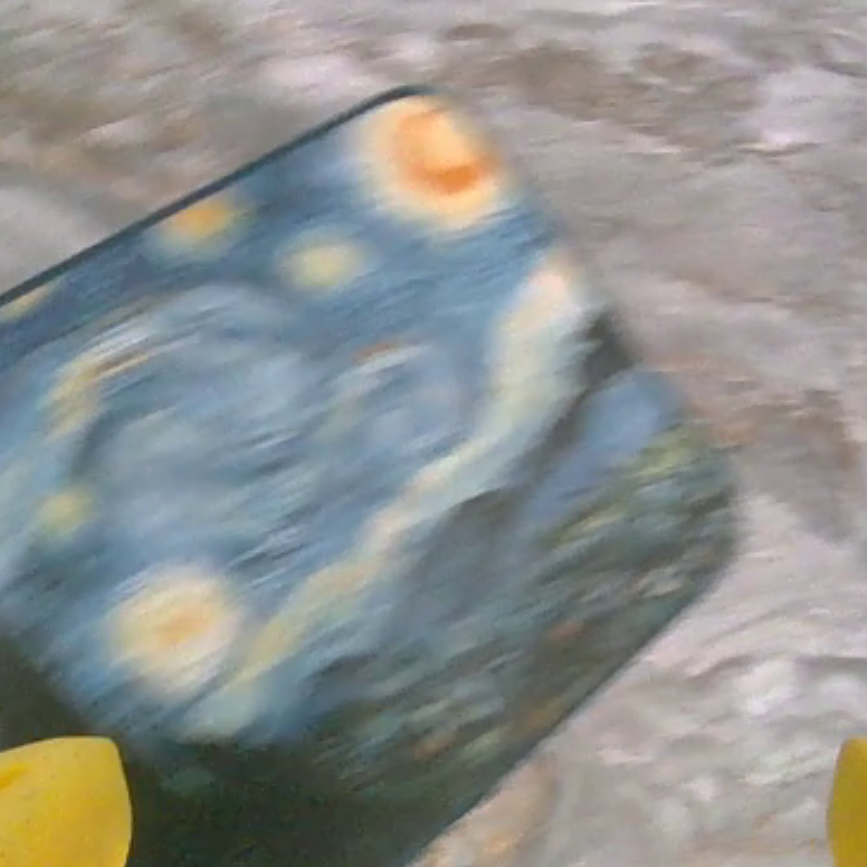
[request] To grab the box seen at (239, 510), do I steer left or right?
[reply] With respect to the fingers, the box seen at (239, 510) is located on the left.
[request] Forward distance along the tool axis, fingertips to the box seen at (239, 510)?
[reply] The approach-axis offset between the TCP and the box seen at (239, 510) is 83 mm.
